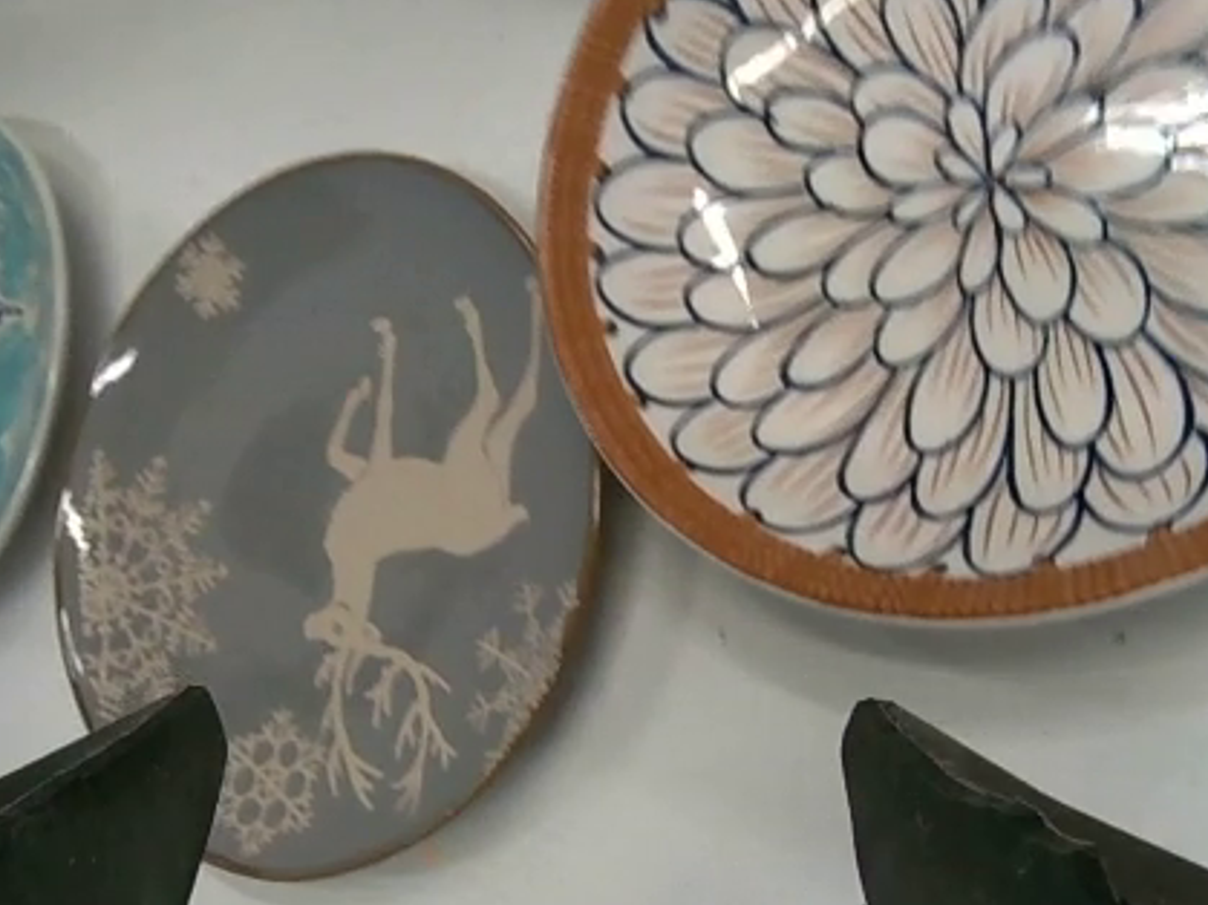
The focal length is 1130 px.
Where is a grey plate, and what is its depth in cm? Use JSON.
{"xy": [330, 505], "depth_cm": 34.5}
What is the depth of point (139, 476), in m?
0.38
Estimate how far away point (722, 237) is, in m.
0.28
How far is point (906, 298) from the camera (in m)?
0.26
